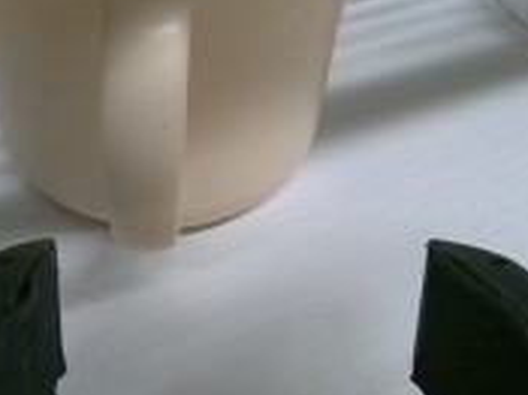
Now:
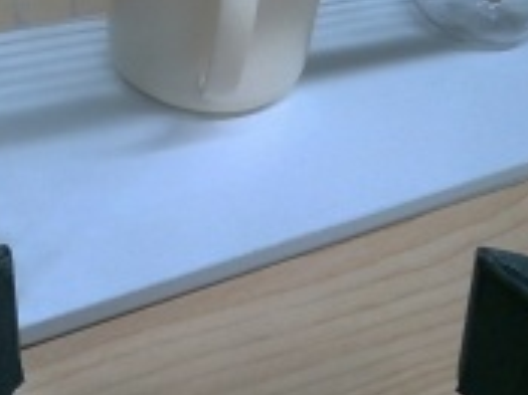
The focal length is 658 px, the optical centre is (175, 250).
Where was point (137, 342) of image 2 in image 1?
out of view
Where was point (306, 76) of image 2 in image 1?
[324, 137]
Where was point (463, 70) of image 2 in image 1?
out of view
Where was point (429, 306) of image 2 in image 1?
out of view
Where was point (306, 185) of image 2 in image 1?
[315, 361]
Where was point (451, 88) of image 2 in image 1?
out of view
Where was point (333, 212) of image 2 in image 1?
out of view
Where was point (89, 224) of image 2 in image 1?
out of view
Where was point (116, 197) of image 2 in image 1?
out of view
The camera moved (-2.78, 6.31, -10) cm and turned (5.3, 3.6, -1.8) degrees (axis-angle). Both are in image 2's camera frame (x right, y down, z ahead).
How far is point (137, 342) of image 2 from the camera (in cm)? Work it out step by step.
Match in image 1: out of view, so can't triangulate
Depth ≈ 21.1 cm
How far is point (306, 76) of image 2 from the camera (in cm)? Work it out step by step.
Match in image 1: (324, 137)
Lens distortion: small
Without the rotation = (324, 137) rotated by (-5.3, -3.6, 1.8) degrees = (282, 204)
Shift in y = 204 - 76 = 128 px
Pixels from centre = 204 - 250 = -46 px
Depth = (focal length * move down - pixels from centre * move ahead) / shift = (658 * 6.31 - (-46) * (-10)) / 128 = (4151.98 - 460) / 128 = 3691.98 / 128 = 28.8 cm
